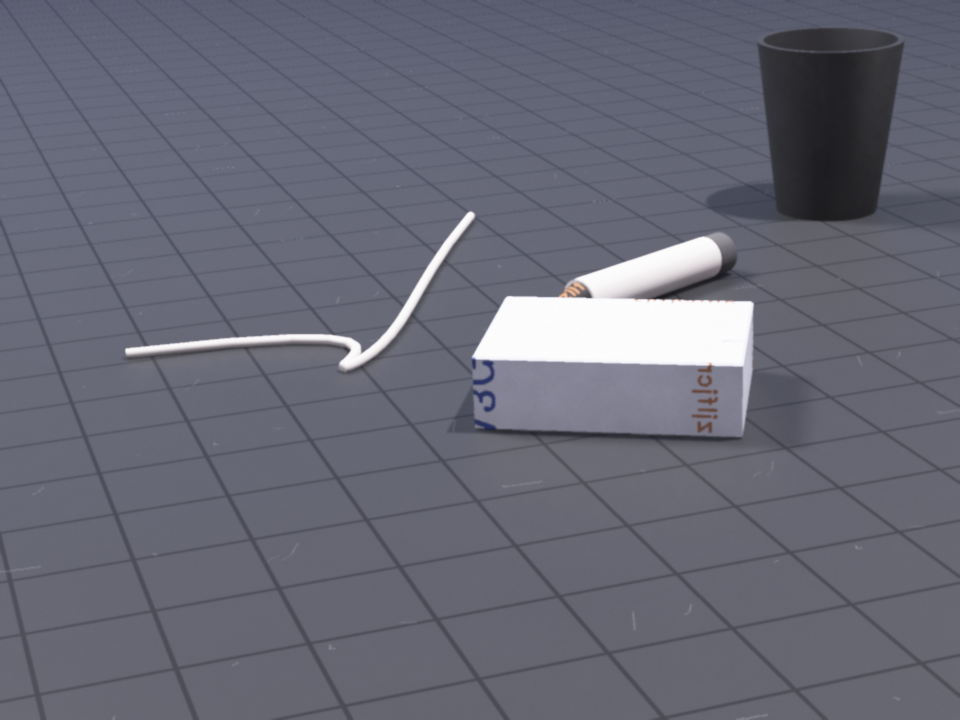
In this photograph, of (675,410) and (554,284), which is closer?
(675,410)

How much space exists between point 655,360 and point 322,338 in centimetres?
17.1

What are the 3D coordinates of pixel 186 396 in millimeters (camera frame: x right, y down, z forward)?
(-113, 14, 727)

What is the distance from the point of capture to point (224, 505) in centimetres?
62.7

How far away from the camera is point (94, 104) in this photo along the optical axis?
4.160 ft

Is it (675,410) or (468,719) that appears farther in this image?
(675,410)

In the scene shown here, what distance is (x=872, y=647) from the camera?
51.9cm

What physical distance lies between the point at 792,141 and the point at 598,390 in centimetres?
29.5

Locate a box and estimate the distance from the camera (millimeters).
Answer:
[615,367], 665 millimeters

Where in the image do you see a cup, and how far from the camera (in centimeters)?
(829, 117), 90.3 centimeters

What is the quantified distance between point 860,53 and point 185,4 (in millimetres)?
915

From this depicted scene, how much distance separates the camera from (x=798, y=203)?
3.048 feet

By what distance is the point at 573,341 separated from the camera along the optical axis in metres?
0.69

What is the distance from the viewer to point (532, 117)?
3.864ft

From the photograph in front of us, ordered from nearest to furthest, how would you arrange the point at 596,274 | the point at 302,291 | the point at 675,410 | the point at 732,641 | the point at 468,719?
1. the point at 468,719
2. the point at 732,641
3. the point at 675,410
4. the point at 596,274
5. the point at 302,291

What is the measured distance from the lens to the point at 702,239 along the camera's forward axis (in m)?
0.84

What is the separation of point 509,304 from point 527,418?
0.07 m

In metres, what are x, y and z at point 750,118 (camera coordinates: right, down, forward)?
(0.165, -0.147, 1.152)

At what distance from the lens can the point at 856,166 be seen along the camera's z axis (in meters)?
0.92
